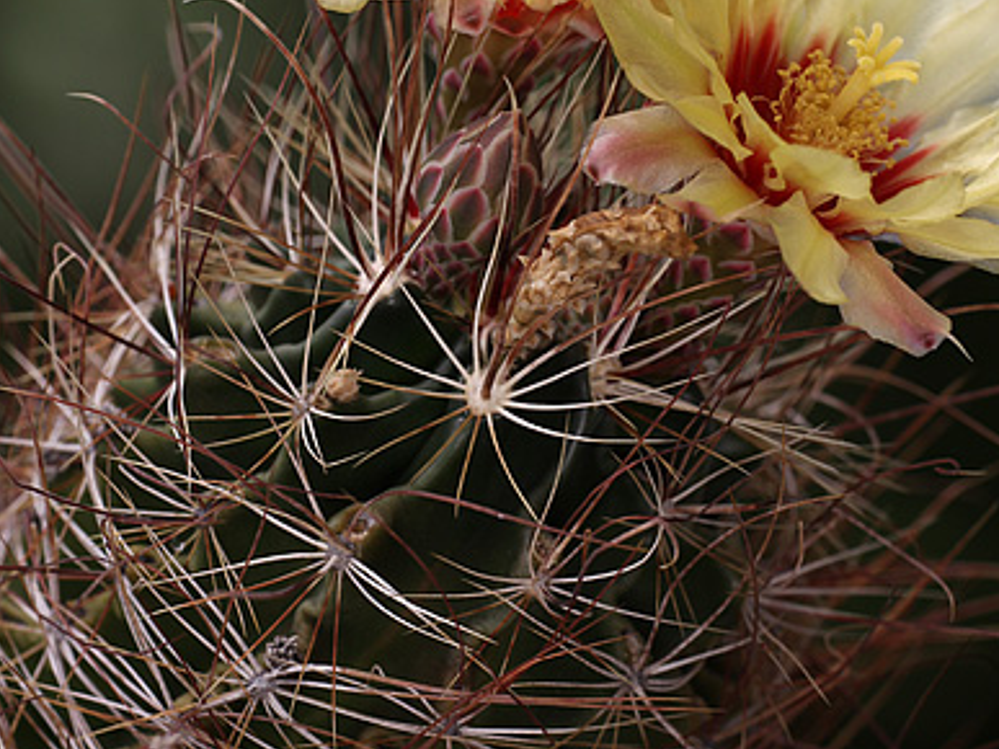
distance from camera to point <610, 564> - 31.1 centimeters.
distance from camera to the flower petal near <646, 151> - 28.6 centimeters.
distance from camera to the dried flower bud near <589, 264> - 29.6 centimeters.
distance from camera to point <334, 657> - 29.8 centimeters.
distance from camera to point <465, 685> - 30.7 centimeters.
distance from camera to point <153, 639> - 31.7 centimeters.
